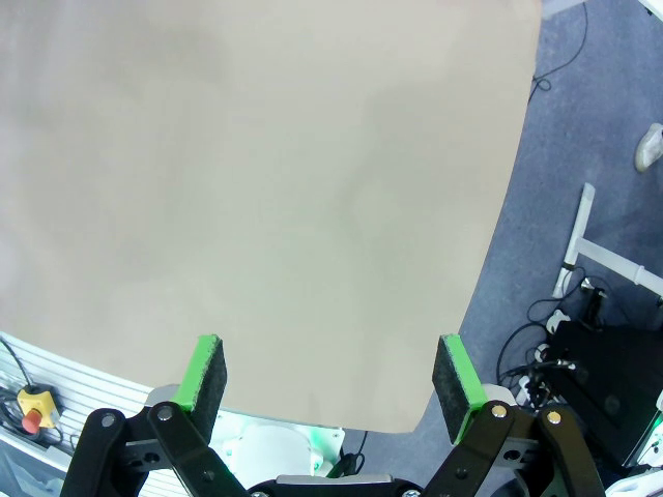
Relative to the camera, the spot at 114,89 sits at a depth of 34 centimetres.
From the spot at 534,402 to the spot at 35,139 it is 199 centimetres.
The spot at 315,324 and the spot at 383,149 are 21 centimetres apart.
